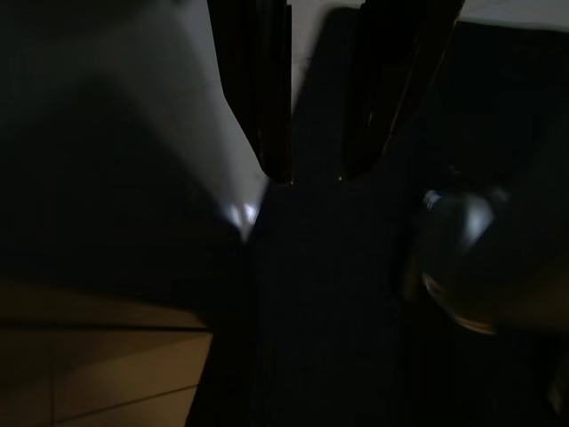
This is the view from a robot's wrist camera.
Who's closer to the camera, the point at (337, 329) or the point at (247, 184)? point at (337, 329)
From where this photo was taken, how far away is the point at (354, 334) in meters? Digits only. 0.658
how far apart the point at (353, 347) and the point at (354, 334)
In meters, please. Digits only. 0.024
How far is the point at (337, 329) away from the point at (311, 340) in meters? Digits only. 0.053
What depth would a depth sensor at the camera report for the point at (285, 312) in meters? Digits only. 0.701
